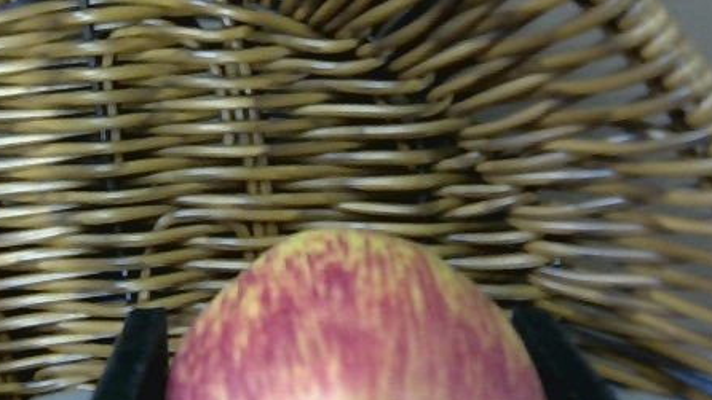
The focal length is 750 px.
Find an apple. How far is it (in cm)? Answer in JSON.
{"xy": [350, 364], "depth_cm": 11.0}
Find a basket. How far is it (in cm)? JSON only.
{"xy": [109, 23], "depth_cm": 19.0}
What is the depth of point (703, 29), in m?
0.186
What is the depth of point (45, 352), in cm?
19.9
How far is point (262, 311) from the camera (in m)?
0.121
